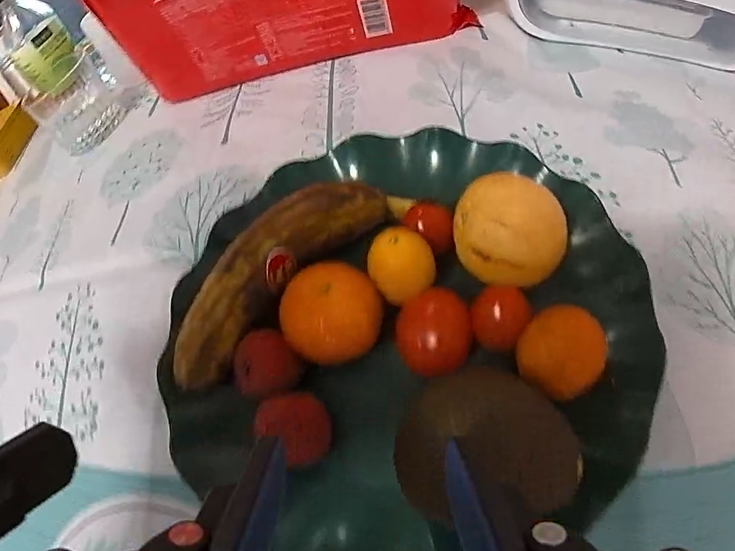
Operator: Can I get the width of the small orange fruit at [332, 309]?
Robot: 1.8 inches
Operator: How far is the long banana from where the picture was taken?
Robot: 8.7 inches
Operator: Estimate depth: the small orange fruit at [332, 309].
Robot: 7.5 inches
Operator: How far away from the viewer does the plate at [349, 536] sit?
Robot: 7.1 inches
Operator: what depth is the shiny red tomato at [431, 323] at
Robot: 7.4 inches
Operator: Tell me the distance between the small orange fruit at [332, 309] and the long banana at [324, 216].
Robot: 2.3 inches
